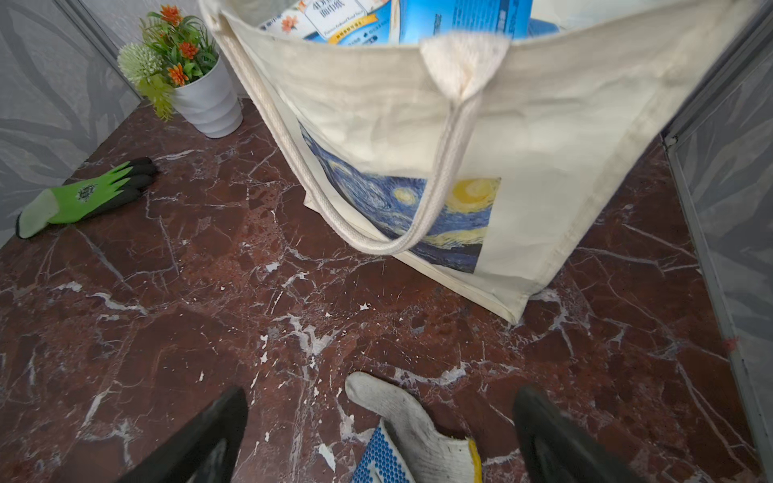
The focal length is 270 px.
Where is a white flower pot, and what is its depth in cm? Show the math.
Position in the image: (200, 100)
Edge pixels: (188, 122), (234, 86)
Apparent size = sqrt((234 - 188)**2 + (122 - 86)**2) = 58 px
Actual size ~ 11.0 cm
Distance = focal length * actual size / apparent size = 270 * 11.0 / 58 = 51.2 cm
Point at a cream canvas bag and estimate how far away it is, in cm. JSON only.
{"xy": [523, 138], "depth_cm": 15.7}
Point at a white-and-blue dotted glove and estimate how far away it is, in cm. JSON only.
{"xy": [410, 434], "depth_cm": 28.8}
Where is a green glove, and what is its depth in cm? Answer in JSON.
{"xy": [83, 197], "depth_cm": 51.7}
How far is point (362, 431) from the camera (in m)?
0.302
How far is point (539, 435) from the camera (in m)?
0.081
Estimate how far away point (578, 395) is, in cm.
29.4
